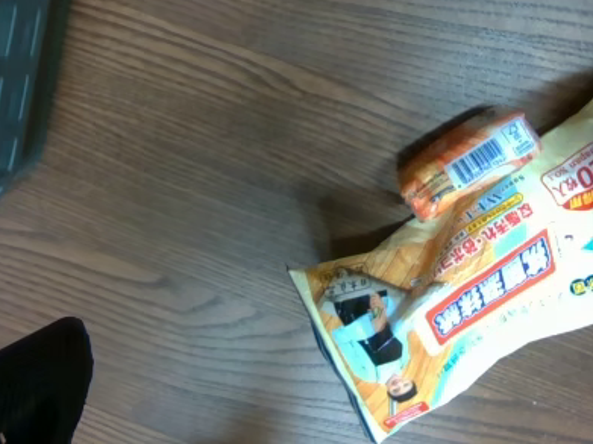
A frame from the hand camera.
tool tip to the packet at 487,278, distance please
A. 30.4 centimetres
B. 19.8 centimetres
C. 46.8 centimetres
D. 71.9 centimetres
B. 19.8 centimetres

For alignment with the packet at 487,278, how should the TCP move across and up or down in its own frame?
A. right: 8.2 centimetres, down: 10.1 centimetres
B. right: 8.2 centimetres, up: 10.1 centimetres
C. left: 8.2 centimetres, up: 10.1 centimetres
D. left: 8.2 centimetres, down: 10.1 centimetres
A. right: 8.2 centimetres, down: 10.1 centimetres

